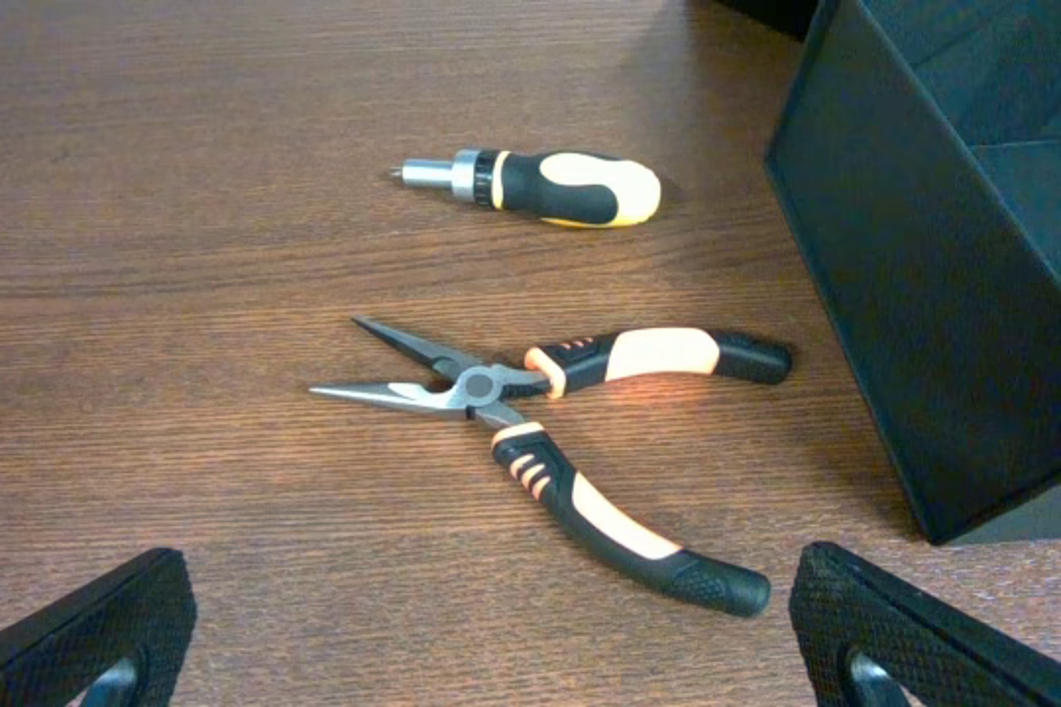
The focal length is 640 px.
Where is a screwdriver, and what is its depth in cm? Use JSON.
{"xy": [584, 189], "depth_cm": 25.1}
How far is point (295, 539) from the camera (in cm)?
20.5
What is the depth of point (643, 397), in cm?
22.9
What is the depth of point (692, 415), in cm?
22.4
